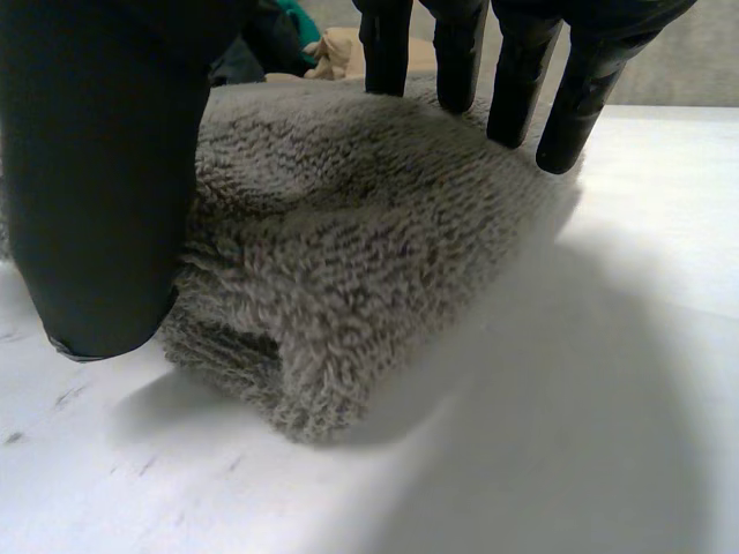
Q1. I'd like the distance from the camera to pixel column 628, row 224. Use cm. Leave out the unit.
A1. 19.0

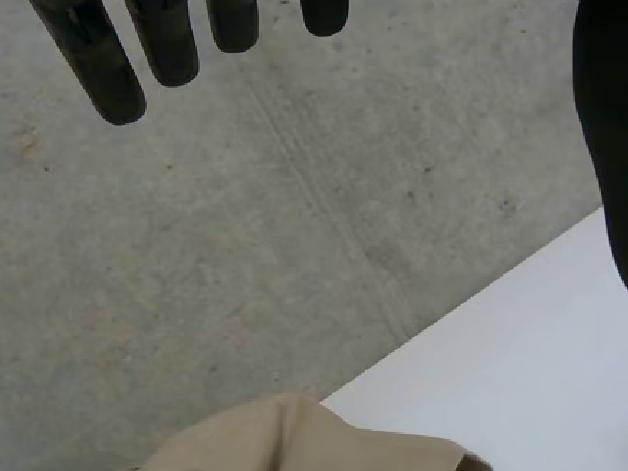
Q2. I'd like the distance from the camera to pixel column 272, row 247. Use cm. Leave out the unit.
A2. 65.3

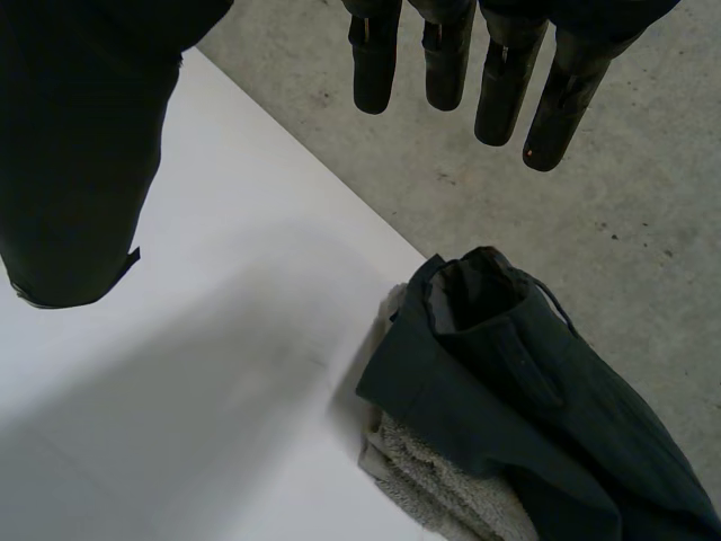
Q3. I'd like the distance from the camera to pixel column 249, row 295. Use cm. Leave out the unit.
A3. 31.9

